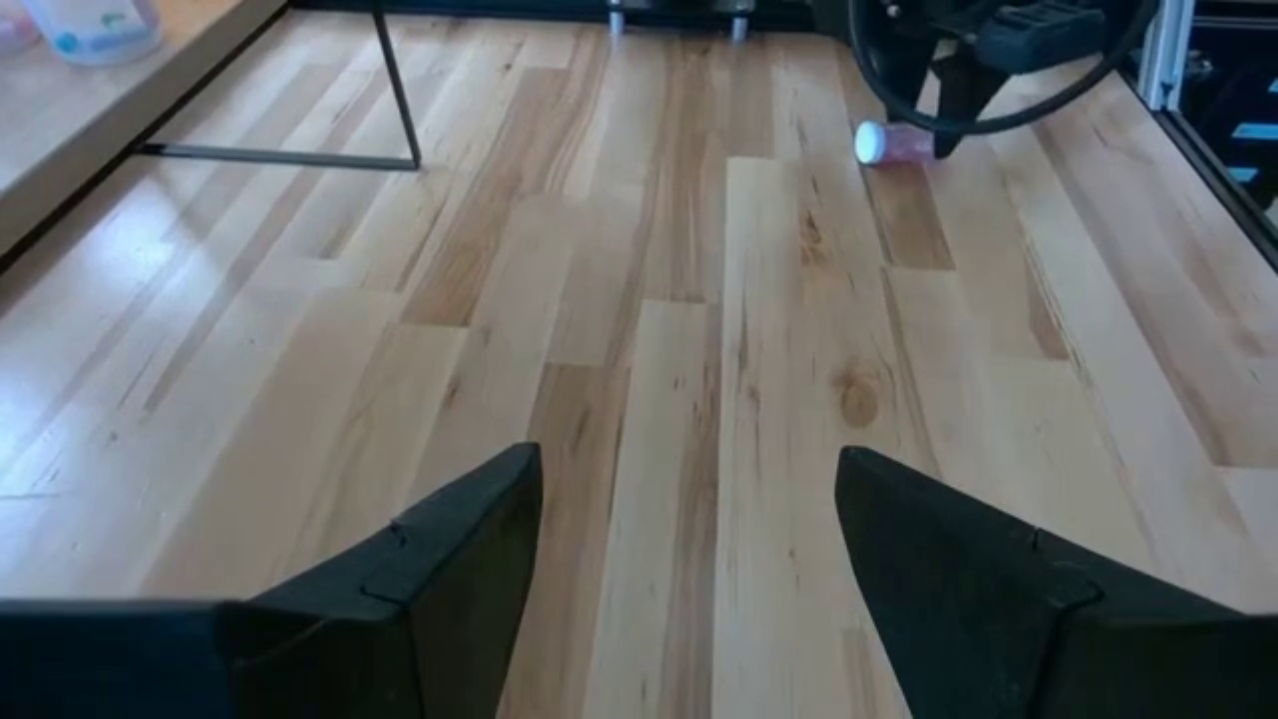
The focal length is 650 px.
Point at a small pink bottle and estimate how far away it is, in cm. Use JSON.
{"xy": [889, 142], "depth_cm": 42.0}
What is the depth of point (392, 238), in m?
0.382
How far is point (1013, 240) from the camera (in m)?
0.383
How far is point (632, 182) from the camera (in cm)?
41.9
